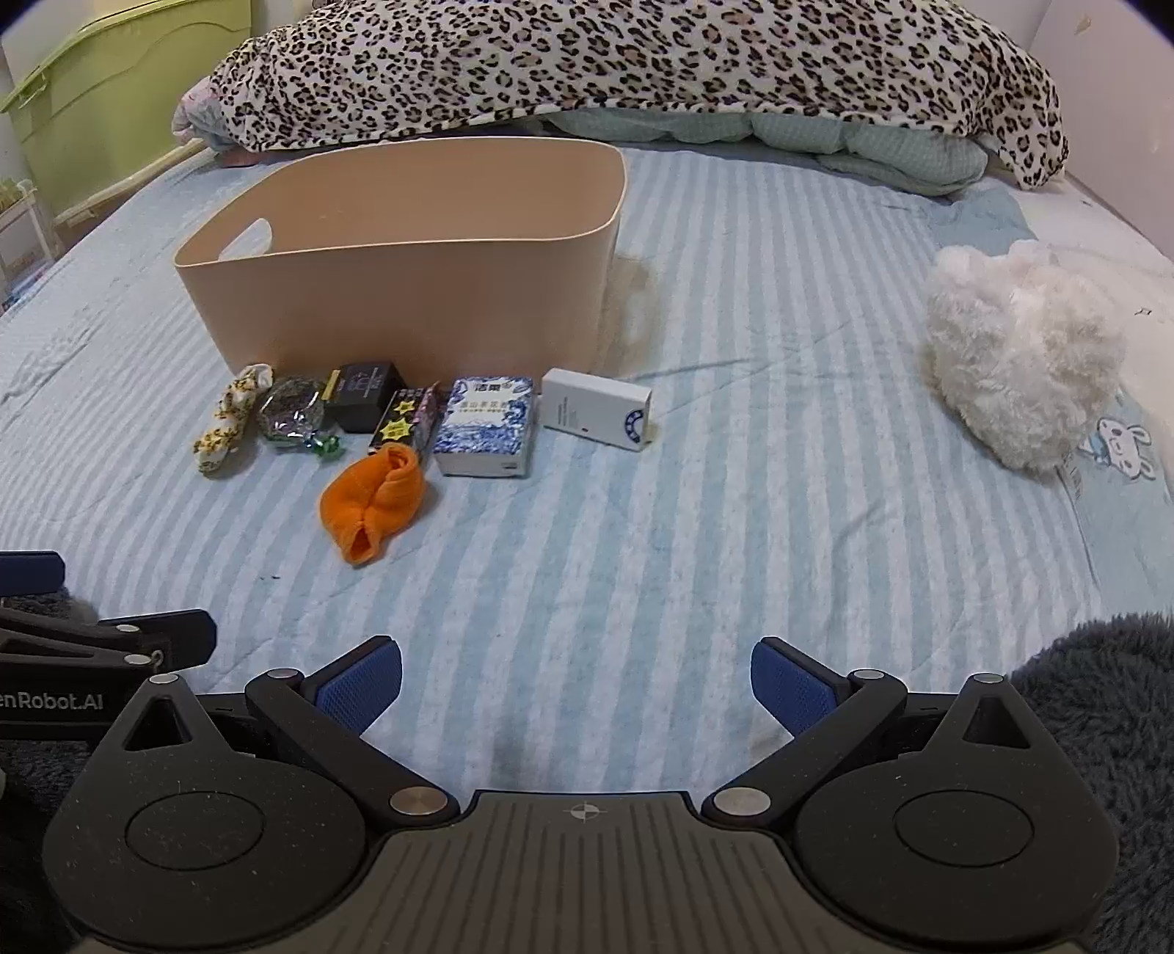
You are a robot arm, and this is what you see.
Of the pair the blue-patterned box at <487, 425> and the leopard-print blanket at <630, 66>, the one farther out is the leopard-print blanket.
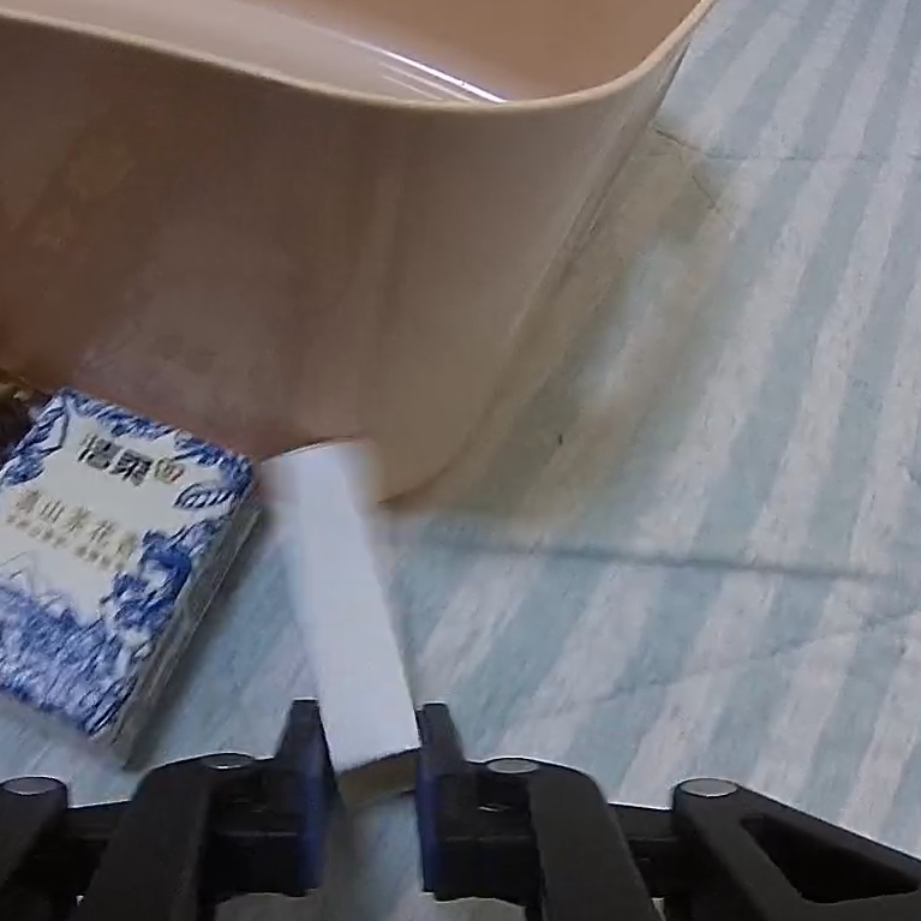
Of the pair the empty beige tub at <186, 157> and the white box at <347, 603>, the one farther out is the white box.
